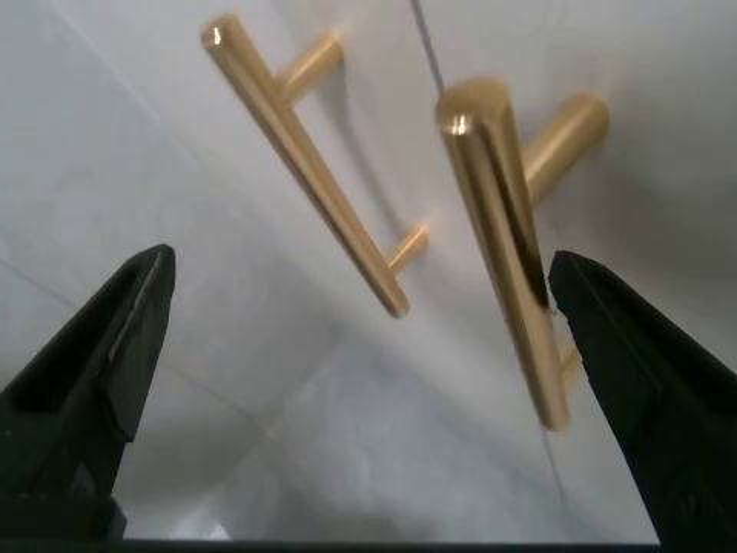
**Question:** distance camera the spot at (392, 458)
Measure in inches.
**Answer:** That's 29.1 inches.

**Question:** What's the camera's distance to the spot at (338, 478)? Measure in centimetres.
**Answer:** 77.8 centimetres or so.

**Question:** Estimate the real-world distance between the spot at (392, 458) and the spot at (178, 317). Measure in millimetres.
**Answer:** Somewhere around 370 millimetres.

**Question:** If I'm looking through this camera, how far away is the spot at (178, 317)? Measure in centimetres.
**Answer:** About 67.6 centimetres.

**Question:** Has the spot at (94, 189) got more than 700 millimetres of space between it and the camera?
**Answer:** No

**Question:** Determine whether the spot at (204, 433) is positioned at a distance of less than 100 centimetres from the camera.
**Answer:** Yes

